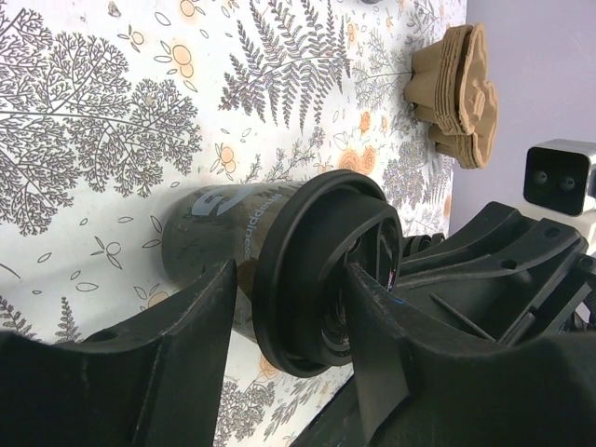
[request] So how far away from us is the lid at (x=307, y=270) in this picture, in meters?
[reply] 0.13
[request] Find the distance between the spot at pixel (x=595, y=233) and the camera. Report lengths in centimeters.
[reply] 22
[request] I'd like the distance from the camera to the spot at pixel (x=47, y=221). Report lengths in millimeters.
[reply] 152
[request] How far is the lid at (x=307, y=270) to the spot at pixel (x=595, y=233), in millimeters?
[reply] 198
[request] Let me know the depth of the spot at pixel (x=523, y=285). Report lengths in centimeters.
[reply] 20
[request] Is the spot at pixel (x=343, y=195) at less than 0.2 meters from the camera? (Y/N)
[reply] Y
